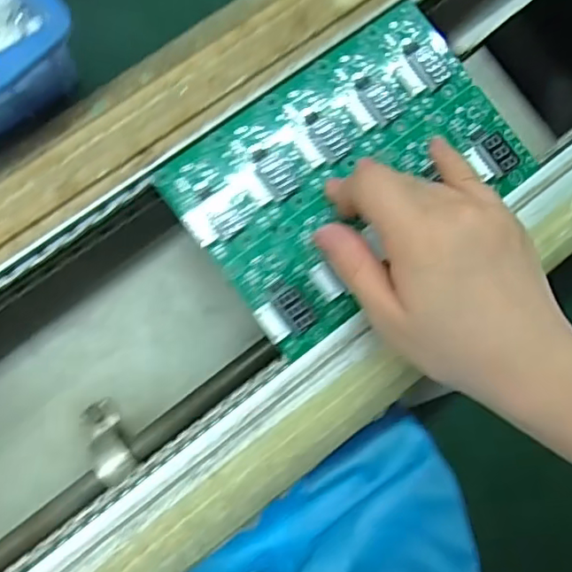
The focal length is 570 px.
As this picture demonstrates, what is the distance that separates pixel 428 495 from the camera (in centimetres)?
48.5

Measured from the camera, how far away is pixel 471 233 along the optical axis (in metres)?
0.245

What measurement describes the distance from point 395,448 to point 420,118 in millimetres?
285

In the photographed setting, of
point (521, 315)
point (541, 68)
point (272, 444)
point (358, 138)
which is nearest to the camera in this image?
point (521, 315)

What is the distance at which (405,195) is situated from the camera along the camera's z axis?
0.251 meters

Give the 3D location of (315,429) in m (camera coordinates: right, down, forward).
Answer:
(0.015, 0.074, 0.295)

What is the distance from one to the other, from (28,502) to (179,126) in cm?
26.5

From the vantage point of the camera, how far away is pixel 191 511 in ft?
0.919

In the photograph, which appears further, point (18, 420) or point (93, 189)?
point (18, 420)

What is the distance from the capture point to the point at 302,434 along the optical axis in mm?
294

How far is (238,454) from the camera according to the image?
11.30 inches

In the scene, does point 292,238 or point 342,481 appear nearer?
point 292,238

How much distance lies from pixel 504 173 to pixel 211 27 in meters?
0.181

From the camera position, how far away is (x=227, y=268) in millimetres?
306

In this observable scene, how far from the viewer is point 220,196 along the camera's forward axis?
1.009 feet

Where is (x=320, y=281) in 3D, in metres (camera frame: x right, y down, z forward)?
(0.019, -0.003, 0.309)

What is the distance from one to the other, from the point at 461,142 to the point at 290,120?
3.93 inches

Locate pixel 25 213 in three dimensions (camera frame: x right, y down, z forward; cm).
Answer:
(-13.2, -3.6, 28.6)

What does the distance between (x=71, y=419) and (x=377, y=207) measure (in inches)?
10.34

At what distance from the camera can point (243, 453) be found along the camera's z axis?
0.943 feet

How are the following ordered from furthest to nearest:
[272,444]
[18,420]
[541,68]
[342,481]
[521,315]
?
[541,68]
[342,481]
[18,420]
[272,444]
[521,315]

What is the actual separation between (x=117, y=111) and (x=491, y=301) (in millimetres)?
207

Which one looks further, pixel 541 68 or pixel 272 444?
pixel 541 68
